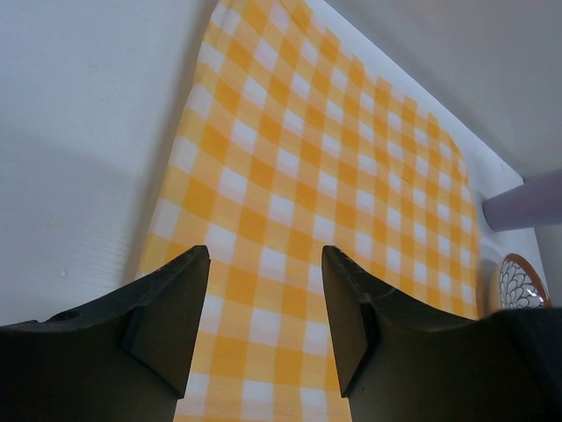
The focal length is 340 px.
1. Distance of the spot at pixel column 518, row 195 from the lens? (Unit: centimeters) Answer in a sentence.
The distance between the lens and the spot at pixel column 518, row 195 is 55.7 centimeters.
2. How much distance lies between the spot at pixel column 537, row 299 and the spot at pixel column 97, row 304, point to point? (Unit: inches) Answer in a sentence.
The vector from the spot at pixel column 537, row 299 to the spot at pixel column 97, row 304 has a length of 27.0 inches.
